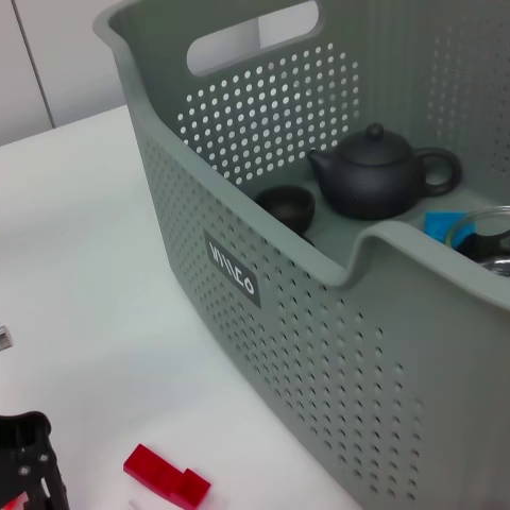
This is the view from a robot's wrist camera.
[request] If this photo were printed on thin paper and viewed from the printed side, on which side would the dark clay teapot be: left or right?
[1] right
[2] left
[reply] 1
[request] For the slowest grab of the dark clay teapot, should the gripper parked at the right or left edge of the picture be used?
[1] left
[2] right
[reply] 1
